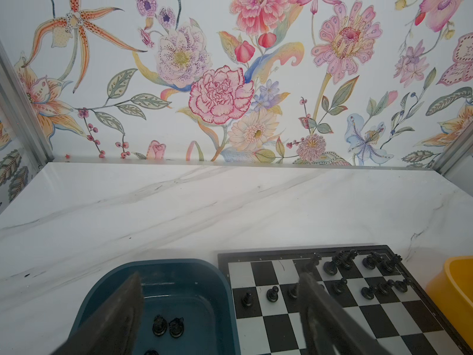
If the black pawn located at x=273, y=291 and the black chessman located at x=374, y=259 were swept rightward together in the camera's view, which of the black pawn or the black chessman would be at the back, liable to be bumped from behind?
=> the black pawn
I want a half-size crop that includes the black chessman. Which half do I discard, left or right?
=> left
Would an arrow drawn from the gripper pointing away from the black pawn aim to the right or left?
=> left
